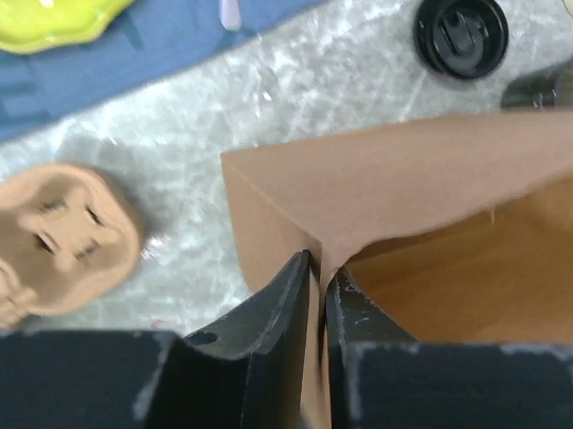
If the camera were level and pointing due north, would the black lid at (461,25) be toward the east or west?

east

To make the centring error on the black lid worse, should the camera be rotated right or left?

left

